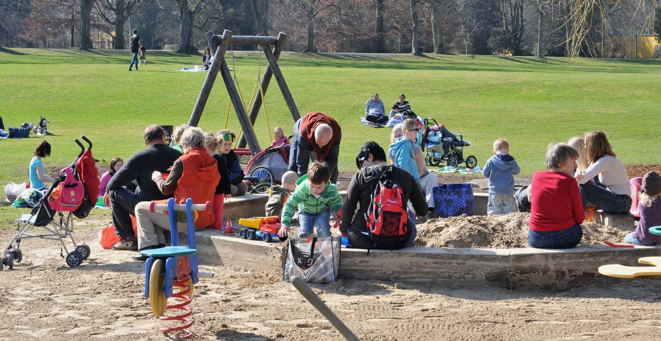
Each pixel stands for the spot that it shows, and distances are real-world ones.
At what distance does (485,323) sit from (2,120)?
813 inches

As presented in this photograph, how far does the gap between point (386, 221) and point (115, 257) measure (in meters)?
3.16

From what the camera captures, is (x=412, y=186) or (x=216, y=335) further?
(x=412, y=186)

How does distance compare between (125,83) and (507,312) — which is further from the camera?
(125,83)

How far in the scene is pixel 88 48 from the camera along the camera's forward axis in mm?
49750

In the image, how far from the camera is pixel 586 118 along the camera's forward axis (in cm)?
2592

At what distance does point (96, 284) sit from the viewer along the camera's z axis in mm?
6301

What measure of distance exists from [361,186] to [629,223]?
3.41 meters

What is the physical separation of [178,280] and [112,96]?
26.4 m

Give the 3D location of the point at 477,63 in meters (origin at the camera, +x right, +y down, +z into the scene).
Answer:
(10.33, -7.55, 48.91)

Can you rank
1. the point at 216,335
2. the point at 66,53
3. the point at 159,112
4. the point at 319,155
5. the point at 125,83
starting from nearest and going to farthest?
the point at 216,335
the point at 319,155
the point at 159,112
the point at 125,83
the point at 66,53

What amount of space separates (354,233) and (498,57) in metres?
51.2

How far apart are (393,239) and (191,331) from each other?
79.0 inches

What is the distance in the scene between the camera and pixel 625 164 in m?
15.9

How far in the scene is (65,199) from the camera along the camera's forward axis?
7.17 metres

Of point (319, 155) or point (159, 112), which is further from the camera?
point (159, 112)

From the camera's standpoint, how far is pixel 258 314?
5387 millimetres

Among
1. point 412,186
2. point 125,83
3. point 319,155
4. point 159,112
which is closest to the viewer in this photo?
point 412,186

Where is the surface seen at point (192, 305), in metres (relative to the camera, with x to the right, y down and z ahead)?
(-1.12, 1.10, 5.64)

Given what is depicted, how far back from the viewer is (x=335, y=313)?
17.5 ft

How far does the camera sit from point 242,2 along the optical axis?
61594 mm

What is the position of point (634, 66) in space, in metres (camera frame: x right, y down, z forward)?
(21.02, -7.19, 48.09)

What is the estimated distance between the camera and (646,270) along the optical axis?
470cm
